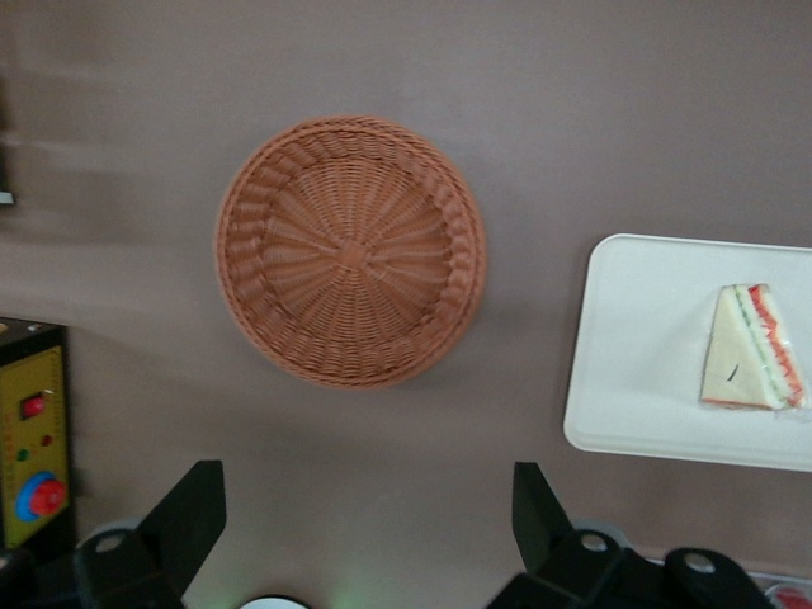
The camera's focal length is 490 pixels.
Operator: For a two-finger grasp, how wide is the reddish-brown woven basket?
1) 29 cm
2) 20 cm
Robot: 1) 29 cm
